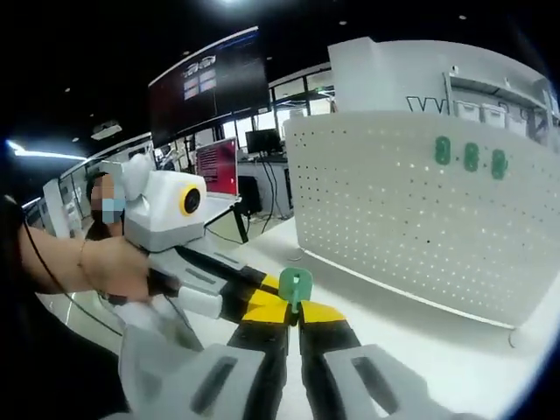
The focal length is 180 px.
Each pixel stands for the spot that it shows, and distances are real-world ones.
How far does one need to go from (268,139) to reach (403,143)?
9.261 ft

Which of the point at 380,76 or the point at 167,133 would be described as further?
the point at 380,76

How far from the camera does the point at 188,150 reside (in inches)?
144.43

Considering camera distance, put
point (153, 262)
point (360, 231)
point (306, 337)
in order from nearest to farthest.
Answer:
point (306, 337)
point (153, 262)
point (360, 231)

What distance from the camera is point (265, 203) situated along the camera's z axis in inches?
109.16

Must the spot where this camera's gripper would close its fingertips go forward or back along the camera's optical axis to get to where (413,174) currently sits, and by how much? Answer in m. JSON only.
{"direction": "forward", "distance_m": 0.123}

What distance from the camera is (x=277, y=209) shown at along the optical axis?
268.7cm

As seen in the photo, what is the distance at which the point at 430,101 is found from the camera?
1600mm

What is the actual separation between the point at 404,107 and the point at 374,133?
8.424 ft

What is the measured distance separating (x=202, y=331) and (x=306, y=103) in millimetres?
4324

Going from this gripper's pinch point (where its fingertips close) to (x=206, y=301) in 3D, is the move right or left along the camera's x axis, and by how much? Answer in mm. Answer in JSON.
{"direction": "left", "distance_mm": 70}

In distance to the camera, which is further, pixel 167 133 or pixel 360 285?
pixel 167 133

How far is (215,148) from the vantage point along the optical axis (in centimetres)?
71.8

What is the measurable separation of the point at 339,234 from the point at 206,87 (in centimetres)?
66.8

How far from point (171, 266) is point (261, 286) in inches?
2.97

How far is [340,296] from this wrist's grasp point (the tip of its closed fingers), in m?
0.301

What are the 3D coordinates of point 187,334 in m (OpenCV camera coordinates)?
(-0.236, 0.273, 0.307)

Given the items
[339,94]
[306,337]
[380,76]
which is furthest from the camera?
[339,94]

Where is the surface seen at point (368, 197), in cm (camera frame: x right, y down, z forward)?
(14.9, -3.4, 33.3)

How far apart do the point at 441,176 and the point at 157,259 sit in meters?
0.365

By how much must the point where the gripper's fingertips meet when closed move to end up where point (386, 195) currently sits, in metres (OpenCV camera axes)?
(0.161, -0.091, 0.176)

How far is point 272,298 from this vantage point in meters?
0.133

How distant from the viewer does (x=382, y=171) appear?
291mm

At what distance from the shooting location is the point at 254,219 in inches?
106.22

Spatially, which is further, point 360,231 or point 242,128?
point 242,128

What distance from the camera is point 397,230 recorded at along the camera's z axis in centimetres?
31.1

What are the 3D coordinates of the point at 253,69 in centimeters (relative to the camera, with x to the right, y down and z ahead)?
(-12.4, -47.4, 45.6)
